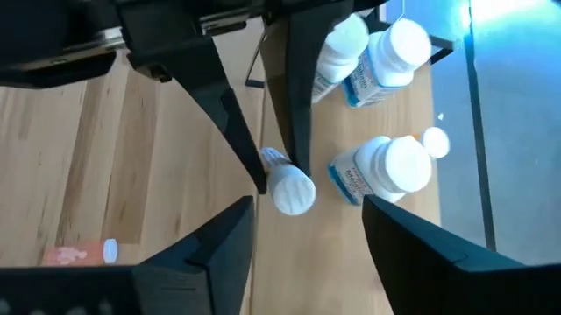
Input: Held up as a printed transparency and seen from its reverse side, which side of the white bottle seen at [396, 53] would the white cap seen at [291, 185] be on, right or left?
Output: right
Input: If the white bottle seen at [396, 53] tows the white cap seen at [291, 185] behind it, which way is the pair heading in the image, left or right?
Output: right
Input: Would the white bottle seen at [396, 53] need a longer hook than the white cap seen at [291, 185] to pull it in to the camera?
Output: yes
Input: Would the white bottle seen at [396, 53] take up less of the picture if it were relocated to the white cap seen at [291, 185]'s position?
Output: no
